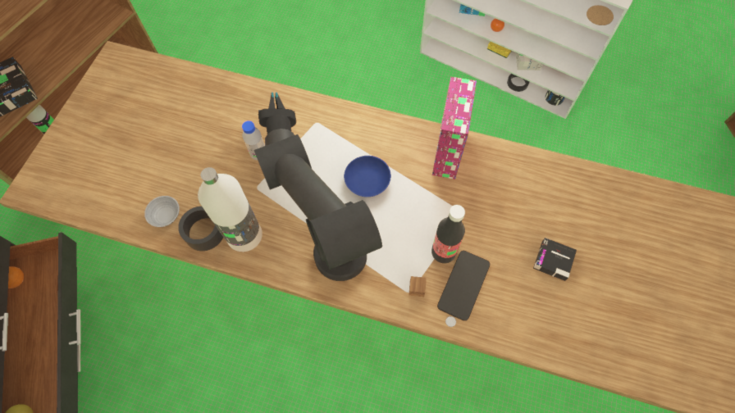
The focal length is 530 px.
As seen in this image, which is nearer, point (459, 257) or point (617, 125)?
point (459, 257)

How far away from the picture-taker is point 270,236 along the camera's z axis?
4.256 feet

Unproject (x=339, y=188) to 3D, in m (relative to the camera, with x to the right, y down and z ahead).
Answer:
(-0.072, -0.045, 1.351)

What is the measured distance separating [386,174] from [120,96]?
78.9 cm

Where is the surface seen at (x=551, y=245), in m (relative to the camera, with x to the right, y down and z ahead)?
(0.436, 0.092, 1.250)

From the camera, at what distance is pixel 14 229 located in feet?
7.66

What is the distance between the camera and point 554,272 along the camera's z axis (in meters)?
1.22

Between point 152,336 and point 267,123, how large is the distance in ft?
4.22

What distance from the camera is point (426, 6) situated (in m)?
2.45

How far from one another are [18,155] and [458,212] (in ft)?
6.42

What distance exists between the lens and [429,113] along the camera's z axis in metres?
2.57

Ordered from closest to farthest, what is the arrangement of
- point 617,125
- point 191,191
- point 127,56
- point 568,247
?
point 568,247 → point 191,191 → point 127,56 → point 617,125

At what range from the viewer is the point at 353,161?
4.433ft

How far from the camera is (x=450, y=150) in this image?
48.82 inches

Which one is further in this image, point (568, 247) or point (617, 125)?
point (617, 125)

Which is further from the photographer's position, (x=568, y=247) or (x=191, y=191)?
(x=191, y=191)

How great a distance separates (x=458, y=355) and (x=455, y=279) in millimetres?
951

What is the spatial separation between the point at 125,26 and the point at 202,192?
1.58 meters

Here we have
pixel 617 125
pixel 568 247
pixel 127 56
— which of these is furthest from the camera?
pixel 617 125

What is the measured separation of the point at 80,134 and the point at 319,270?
30.44 inches

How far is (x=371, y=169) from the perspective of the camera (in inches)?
53.86

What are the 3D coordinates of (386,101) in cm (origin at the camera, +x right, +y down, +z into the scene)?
(9.5, -52.0, 260.4)

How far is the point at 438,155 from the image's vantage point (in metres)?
1.27
